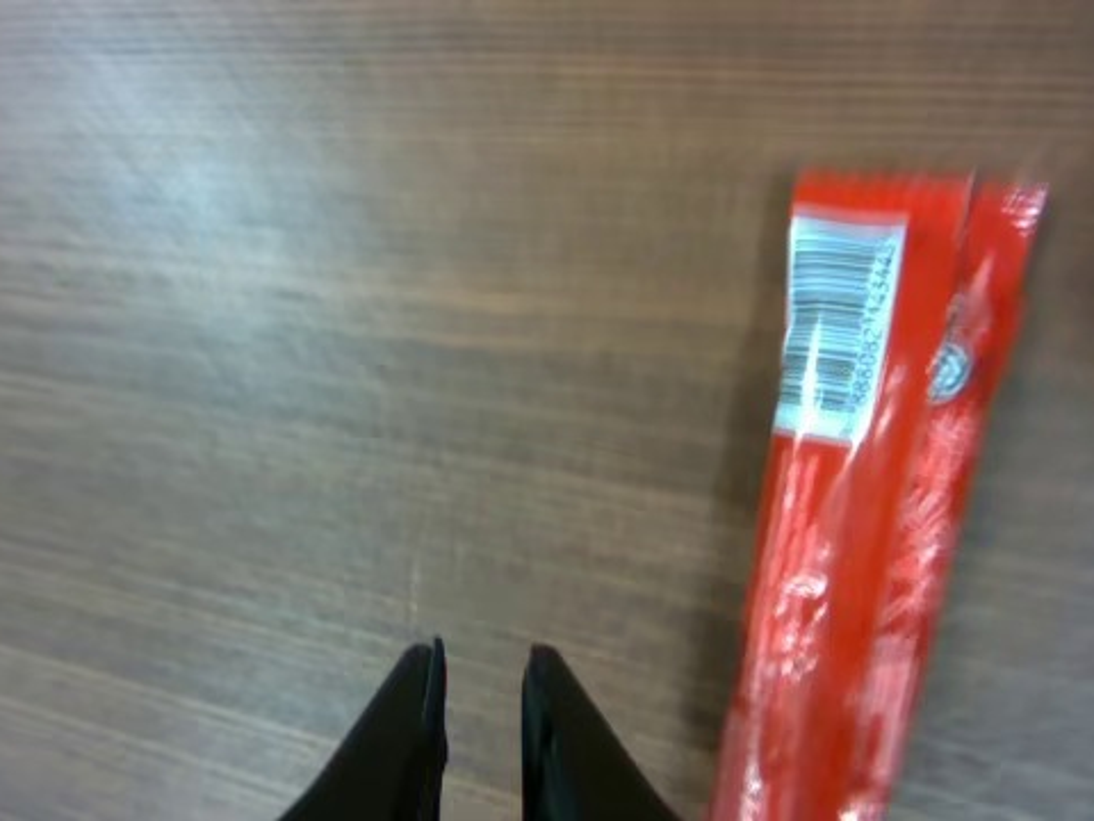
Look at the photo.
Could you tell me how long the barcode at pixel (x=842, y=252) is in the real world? Around 0.03 meters
